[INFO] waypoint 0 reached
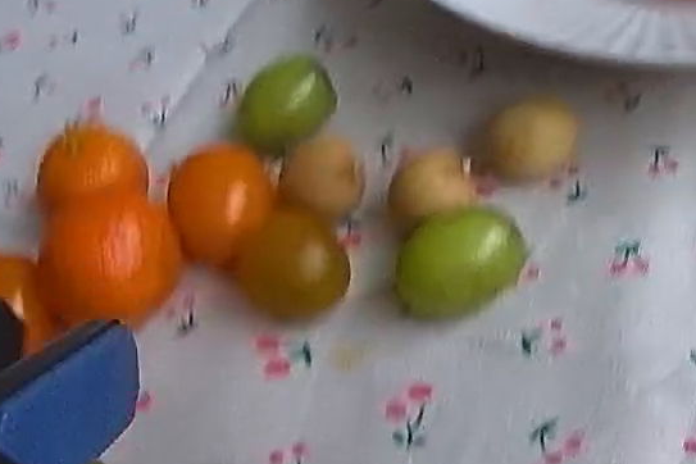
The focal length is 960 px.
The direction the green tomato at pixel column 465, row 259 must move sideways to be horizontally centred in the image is left.
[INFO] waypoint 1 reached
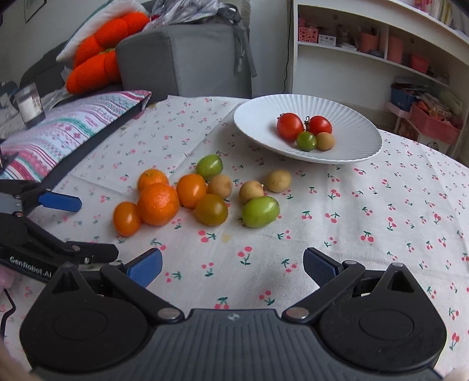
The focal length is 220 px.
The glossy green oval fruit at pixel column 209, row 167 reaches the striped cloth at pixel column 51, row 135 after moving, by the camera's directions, 0.306 m to the left, 0.081 m up and 0.040 m forward.
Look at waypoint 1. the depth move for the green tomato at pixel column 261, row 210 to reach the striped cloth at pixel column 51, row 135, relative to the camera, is farther
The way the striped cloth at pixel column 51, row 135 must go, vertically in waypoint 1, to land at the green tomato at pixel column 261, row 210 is down.
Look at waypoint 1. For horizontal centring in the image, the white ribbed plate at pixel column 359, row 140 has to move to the left.
